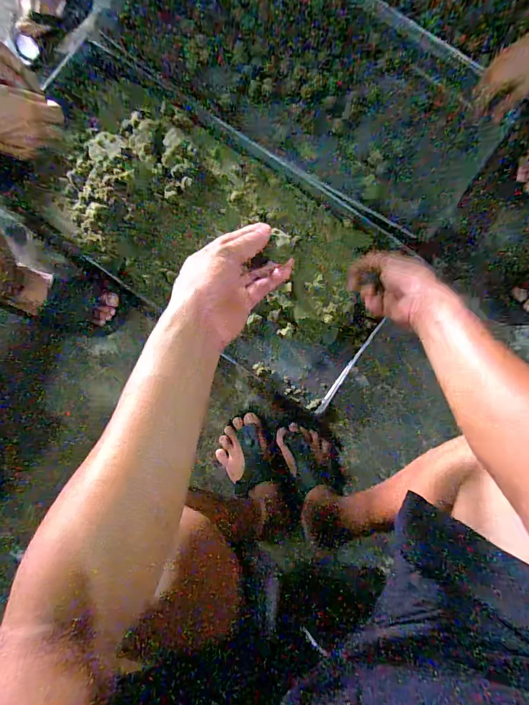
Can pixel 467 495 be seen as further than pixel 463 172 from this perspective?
No

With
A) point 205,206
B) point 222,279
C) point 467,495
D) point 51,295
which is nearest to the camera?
point 222,279

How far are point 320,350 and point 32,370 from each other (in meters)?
0.53

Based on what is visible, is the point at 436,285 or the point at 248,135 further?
the point at 248,135

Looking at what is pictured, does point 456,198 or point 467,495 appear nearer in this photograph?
point 467,495

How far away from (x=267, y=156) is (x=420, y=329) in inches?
21.89

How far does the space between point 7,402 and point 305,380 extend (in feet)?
1.74

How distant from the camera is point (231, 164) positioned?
2.660 ft

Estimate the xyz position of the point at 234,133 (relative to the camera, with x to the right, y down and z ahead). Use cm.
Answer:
(-6.1, -45.7, 82.4)

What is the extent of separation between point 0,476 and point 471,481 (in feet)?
2.23

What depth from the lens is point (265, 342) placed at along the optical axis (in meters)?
0.78

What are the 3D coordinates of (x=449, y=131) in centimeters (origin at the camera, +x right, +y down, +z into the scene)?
(34.4, -40.8, 73.2)

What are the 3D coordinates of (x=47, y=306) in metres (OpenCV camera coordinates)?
(-0.388, -0.081, 0.684)

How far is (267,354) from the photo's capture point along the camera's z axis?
776 mm

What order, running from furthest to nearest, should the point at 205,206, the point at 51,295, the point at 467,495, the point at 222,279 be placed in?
the point at 205,206, the point at 51,295, the point at 467,495, the point at 222,279

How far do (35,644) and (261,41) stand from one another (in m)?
1.02

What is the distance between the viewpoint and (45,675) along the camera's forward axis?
206mm

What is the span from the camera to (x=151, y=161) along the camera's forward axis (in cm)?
78.3

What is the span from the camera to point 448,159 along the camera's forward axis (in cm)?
73.1

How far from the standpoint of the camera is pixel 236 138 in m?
0.82

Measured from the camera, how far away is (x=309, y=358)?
77.6cm

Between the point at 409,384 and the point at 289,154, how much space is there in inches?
20.87

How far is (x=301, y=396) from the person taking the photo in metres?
0.77
